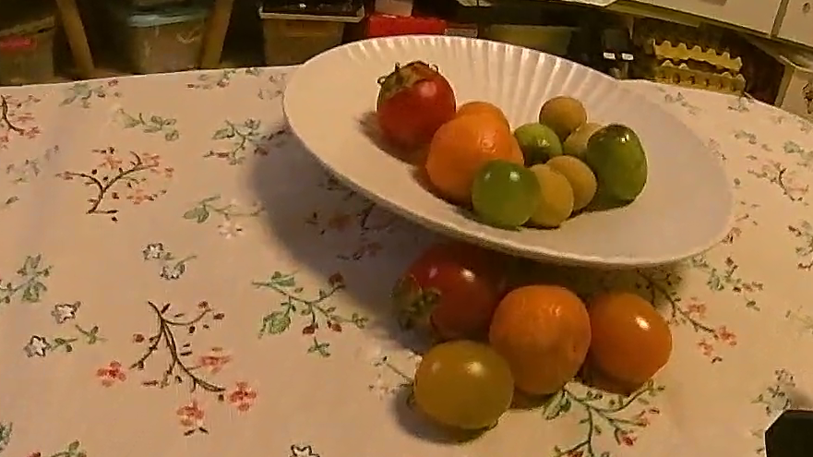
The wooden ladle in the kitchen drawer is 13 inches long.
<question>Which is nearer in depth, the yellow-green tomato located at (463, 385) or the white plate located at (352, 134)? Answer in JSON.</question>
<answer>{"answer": "yellow-green tomato"}</answer>
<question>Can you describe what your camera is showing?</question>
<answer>A tilted white plate holds red, orange, green and tan round produce, with more pieces in front of it on a flowered tablecloth and storage boxes in the background.</answer>
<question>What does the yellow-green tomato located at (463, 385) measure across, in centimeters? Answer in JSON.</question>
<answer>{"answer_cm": 3.1}</answer>
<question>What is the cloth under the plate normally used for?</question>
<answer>It is used to cover and protect a table.</answer>
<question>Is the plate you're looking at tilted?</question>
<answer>Yes, it's tilted.</answer>
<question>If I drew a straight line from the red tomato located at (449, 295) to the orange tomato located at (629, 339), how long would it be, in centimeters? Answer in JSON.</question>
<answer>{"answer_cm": 6.5}</answer>
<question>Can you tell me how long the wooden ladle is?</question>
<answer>13 inches</answer>
